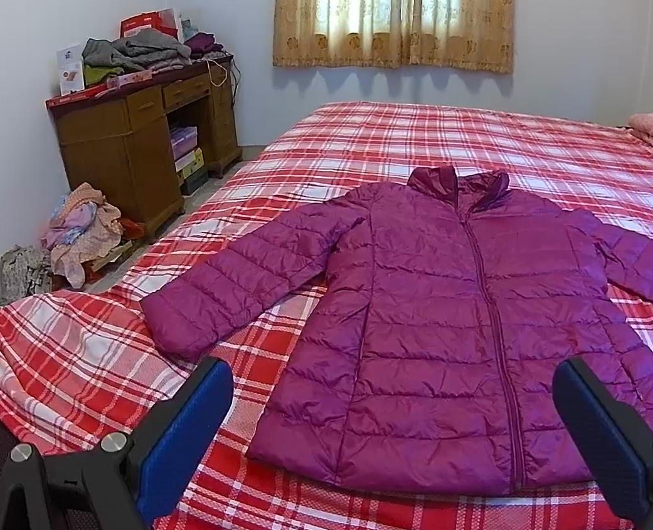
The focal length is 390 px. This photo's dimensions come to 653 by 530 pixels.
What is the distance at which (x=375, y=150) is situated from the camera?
0.971m

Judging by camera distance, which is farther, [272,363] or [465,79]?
[465,79]

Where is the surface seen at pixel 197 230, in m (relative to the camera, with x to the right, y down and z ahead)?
(-0.229, -0.057, 0.652)

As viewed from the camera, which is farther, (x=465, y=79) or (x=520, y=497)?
(x=465, y=79)

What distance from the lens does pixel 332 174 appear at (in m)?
0.822

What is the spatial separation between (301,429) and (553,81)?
243.9 cm

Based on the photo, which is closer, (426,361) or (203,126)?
(426,361)

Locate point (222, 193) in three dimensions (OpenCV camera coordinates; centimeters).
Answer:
(-22.9, -15.2, 81.0)

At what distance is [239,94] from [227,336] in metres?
2.394

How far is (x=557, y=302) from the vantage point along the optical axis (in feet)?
1.323

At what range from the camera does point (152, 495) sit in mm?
69

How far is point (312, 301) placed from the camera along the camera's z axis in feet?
1.584

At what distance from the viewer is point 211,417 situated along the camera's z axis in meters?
0.102

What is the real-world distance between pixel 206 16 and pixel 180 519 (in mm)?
2755

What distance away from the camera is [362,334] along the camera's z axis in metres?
0.411

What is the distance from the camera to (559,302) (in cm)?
40.1

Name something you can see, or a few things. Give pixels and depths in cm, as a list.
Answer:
- magenta quilted puffer jacket (451, 329): 39.9 cm
- wooden desk (137, 141): 157.9 cm
- red plaid bed (514, 141): 102.5 cm

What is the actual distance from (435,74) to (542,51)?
698 mm
